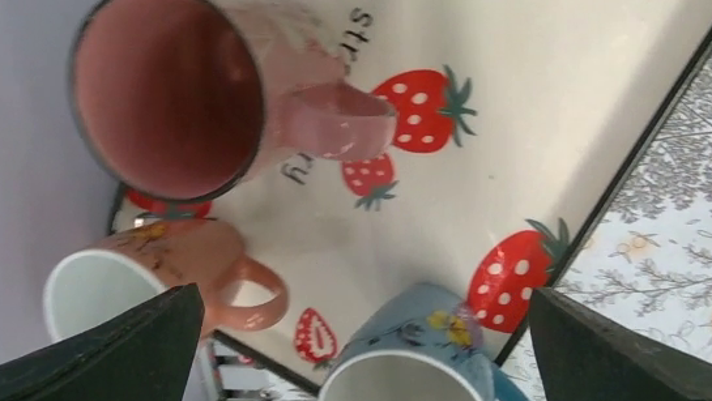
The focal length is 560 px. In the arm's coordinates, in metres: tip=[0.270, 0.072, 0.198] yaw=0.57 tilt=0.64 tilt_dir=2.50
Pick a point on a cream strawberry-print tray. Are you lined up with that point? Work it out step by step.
Cream strawberry-print tray: pixel (532, 35)
Where the gripper would land if lowered vertically: (450, 176)
Offset right in the picture ≈ 0.040 m
Offset up in the picture ≈ 0.075 m
Picture right, in the arm's axes = (cos(yaw), sin(yaw)) = (cos(0.57), sin(0.57)) = (0.842, 0.540)
Picture up, in the arm's axes = (-sin(yaw), cos(yaw)) = (-0.540, 0.842)
Move = offset right · picture right + offset up · picture up = 0.040 · (0.842, 0.540) + 0.075 · (-0.540, 0.842) = (-0.007, 0.085) m
Target = tip + move = (0.270, 0.072) + (-0.007, 0.085) = (0.263, 0.157) m
Length of the move = √((-0.007)² + 0.085²) = 0.085 m
Lined up (within 0.02 m)? 0.085 ≥ 0.02, so no
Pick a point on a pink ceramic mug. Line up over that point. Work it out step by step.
Pink ceramic mug: pixel (212, 92)
Where the gripper would land if lowered vertically: (450, 176)
Offset right in the picture ≈ -0.115 m
Offset up in the picture ≈ 0.048 m
Picture right, in the arm's axes = (cos(yaw), sin(yaw)) = (cos(0.57), sin(0.57)) = (0.842, 0.540)
Picture up, in the arm's axes = (-sin(yaw), cos(yaw)) = (-0.540, 0.842)
Move = offset right · picture right + offset up · picture up = -0.115 · (0.842, 0.540) + 0.048 · (-0.540, 0.842) = (-0.123, -0.022) m
Target = tip + move = (0.270, 0.072) + (-0.123, -0.022) = (0.147, 0.050) m
Length of the move = √((-0.123)² + (-0.022)²) = 0.125 m
Lined up before the move (within 0.02 m)? 0.125 ≥ 0.02, so no
